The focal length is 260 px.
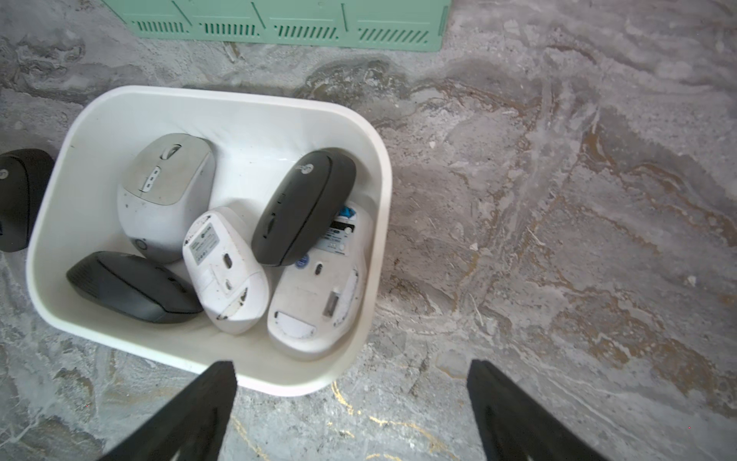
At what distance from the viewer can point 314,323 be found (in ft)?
0.552

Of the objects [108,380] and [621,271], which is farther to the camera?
[108,380]

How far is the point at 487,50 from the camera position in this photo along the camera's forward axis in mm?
226

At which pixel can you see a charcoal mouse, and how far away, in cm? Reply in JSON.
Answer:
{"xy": [131, 287], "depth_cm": 17.6}

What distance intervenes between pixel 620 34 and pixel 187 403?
35.8 cm

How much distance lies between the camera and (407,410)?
0.629 ft

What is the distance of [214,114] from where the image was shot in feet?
0.675

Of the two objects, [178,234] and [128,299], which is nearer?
[128,299]

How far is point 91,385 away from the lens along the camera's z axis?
23.1 centimetres

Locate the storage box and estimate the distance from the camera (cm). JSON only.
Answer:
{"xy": [359, 131], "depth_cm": 16.5}

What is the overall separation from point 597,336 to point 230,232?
276 mm

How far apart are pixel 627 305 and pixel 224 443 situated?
12.50 inches

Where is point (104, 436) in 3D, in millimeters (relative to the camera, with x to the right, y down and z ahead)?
(-215, 169, 222)

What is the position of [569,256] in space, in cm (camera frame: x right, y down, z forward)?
(16.2, 2.0, 19.2)

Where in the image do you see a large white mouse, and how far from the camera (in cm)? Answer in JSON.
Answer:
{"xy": [319, 294], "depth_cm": 17.4}

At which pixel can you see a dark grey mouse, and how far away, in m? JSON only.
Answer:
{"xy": [306, 208], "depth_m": 0.173}

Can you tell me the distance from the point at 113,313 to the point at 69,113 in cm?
25.4

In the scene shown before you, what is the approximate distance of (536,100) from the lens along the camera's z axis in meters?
0.213

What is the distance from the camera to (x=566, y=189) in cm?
20.0

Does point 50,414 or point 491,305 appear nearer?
point 491,305

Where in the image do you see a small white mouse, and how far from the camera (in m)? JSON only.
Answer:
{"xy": [225, 271], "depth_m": 0.192}

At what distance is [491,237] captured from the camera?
20.2 centimetres
